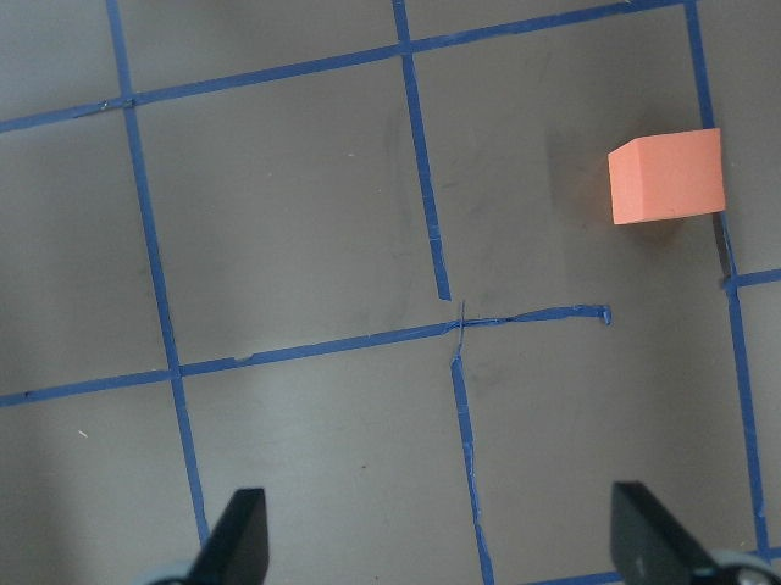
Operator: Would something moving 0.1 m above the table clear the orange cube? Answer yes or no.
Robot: Yes
